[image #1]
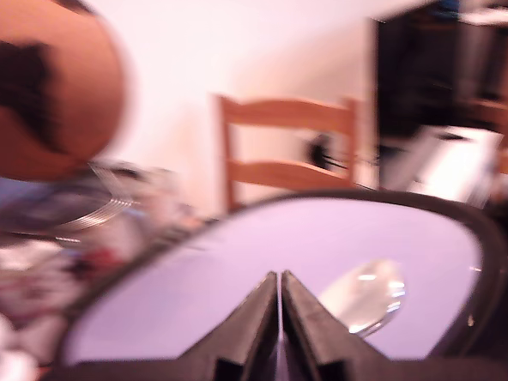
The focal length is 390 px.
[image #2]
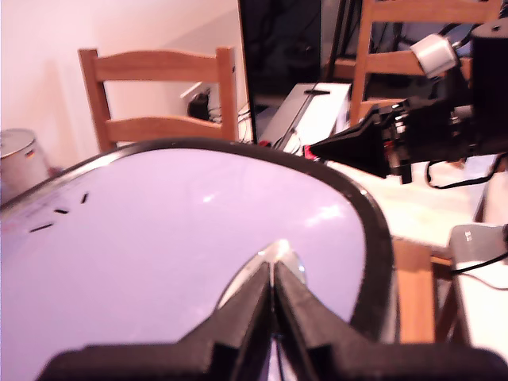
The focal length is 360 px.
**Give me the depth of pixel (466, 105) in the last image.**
34.5 centimetres

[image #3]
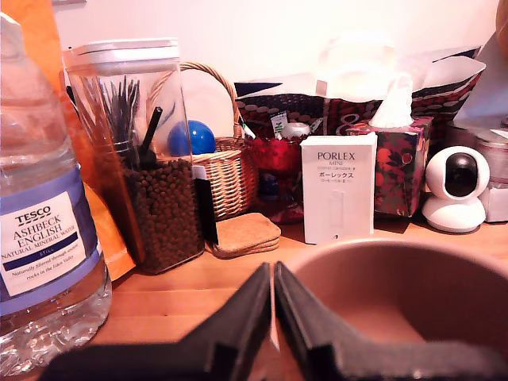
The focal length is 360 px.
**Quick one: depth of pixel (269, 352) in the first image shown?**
10.2 centimetres

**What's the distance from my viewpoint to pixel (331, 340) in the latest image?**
7.8 centimetres

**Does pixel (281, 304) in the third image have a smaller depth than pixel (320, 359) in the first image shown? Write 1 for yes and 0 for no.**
0

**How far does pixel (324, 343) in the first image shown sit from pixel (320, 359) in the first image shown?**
0.7 centimetres

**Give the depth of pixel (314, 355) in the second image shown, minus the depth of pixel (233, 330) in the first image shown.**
-2.2 centimetres

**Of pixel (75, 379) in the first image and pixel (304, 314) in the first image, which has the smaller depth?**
Pixel (75, 379) in the first image

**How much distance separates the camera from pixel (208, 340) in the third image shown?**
8.0 centimetres

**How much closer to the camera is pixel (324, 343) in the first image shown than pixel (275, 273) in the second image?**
3.8 centimetres

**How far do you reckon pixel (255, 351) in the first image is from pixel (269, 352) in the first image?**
2.1 centimetres

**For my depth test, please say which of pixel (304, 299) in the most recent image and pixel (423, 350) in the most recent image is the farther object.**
Pixel (304, 299) in the most recent image

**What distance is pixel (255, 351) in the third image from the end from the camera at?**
8.3 centimetres

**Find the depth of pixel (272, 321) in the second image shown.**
11.8 centimetres

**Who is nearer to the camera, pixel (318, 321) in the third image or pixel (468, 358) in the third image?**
Pixel (468, 358) in the third image

